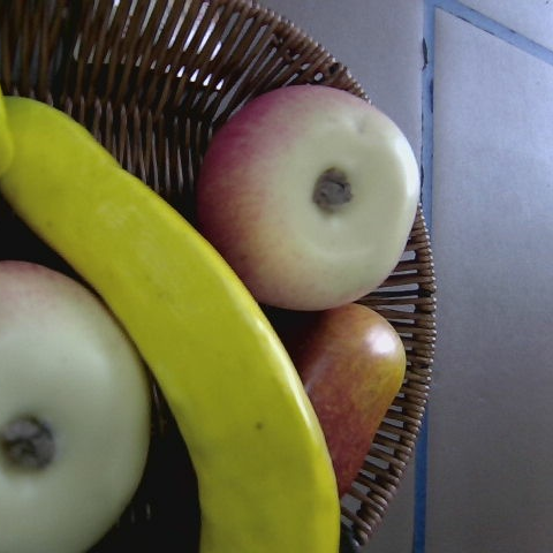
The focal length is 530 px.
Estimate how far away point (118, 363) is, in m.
0.133
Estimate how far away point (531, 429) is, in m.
0.359
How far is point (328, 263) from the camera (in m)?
0.172
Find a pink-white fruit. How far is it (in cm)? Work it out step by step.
Location: (308, 187)
Opposite edges: (241, 109), (383, 280)
Span in the image = √((383 − 241)² + (280 − 109)²) = 222 px
Real span ≈ 7.6 cm
Depth = focal length × real span ÷ span in the image = 530 × 7.6 ÷ 222 = 18.1 cm
